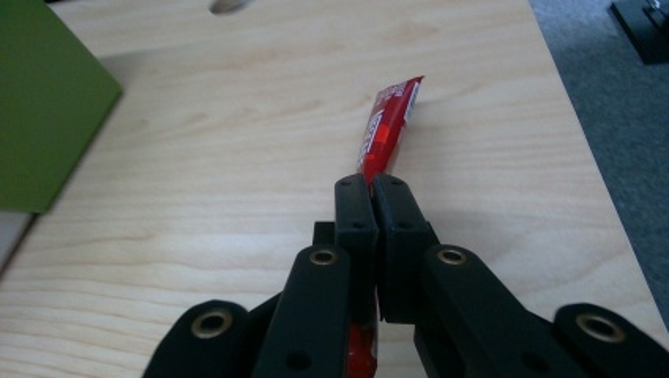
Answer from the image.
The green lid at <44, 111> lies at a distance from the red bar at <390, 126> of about 22.6 centimeters.
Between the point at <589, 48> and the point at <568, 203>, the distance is 114.3 centimeters.
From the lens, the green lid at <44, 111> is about 22.1 centimeters away.
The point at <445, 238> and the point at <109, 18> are 44.0 centimeters apart.
